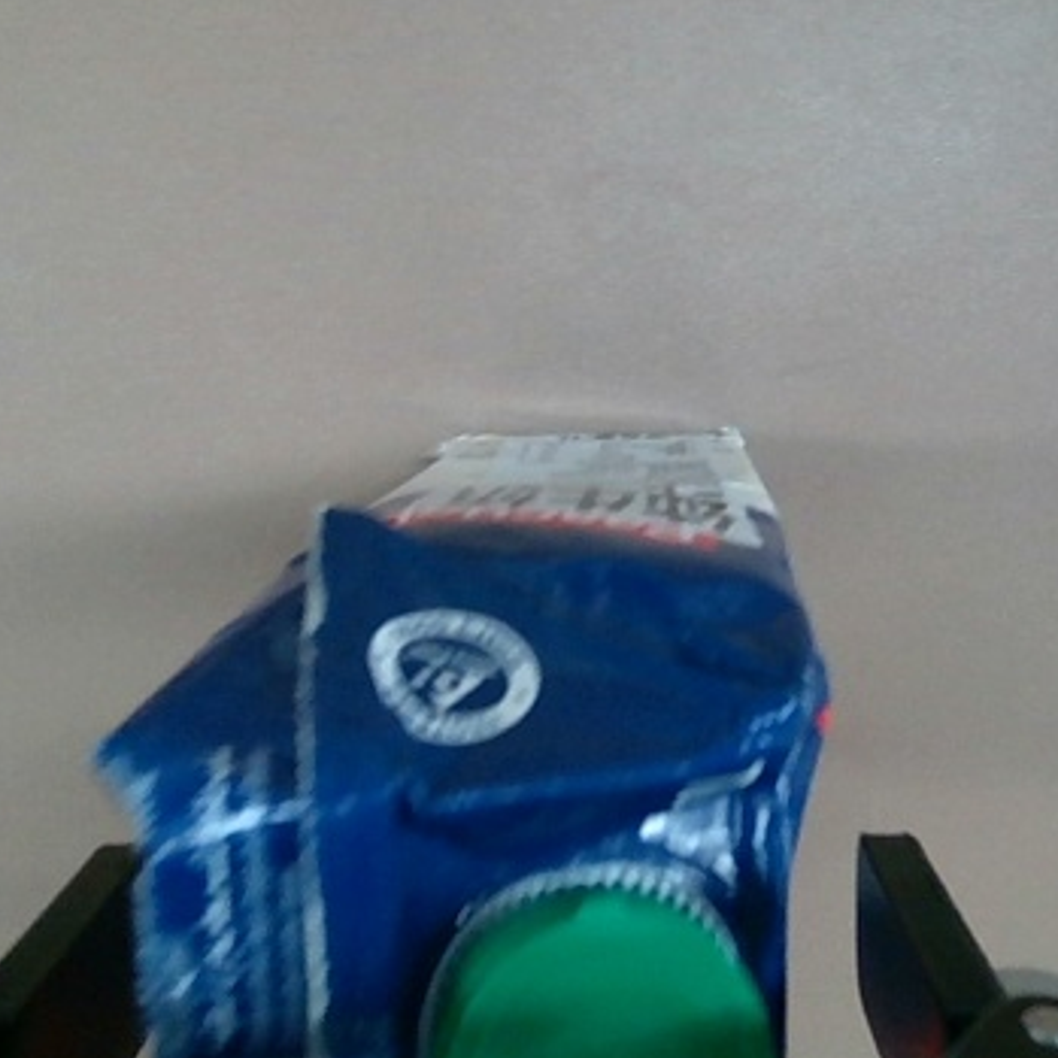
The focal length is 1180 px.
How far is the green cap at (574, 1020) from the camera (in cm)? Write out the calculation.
True span: about 3.0 cm
Endpoints: (431, 1020), (765, 1020)
Span in pixels = 765 - 431 = 334 px
Distance from the camera = focal length * true span / span in pixels = 1180 * 3.0 / 334 = 10.6 cm
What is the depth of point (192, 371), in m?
0.295
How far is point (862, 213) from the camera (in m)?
0.285
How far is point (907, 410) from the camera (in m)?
0.289
